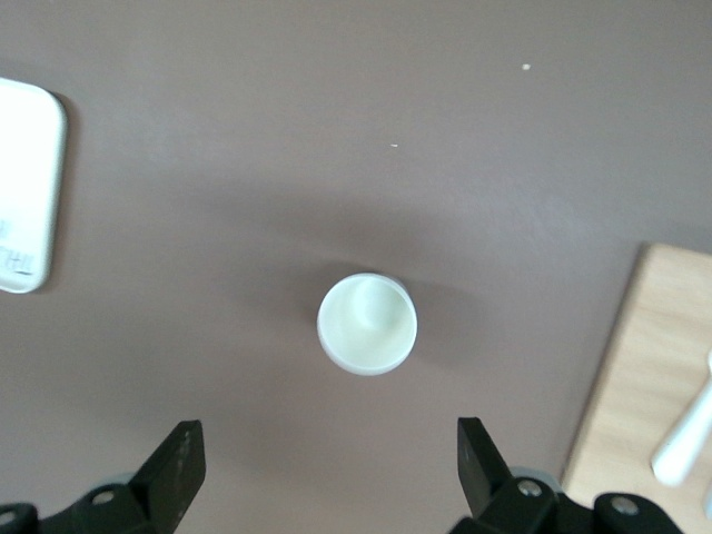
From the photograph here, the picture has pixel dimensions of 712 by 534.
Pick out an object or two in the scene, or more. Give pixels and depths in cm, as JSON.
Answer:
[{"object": "small white utensil", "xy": [684, 445], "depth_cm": 35.6}]

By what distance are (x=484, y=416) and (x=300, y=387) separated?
17.7 centimetres

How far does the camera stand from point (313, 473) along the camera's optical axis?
0.434 meters

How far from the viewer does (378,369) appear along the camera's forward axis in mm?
326

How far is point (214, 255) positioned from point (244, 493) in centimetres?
25.3

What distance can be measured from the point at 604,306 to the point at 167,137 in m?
0.432

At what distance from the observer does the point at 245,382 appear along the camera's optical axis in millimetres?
436

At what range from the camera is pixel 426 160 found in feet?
1.240

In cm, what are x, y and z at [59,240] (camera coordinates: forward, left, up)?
(45.6, 32.0, 3.0)

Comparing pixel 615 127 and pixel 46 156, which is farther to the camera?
pixel 46 156

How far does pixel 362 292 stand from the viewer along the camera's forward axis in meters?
0.365

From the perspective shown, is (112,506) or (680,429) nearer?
(112,506)

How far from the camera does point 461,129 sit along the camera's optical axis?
0.370m

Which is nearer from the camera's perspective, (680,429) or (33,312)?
(680,429)

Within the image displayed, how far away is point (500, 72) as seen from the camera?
0.359 meters

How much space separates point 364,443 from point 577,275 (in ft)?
0.826

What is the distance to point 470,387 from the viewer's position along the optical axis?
395 millimetres

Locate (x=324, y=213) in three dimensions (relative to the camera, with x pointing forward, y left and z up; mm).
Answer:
(400, 32, 52)
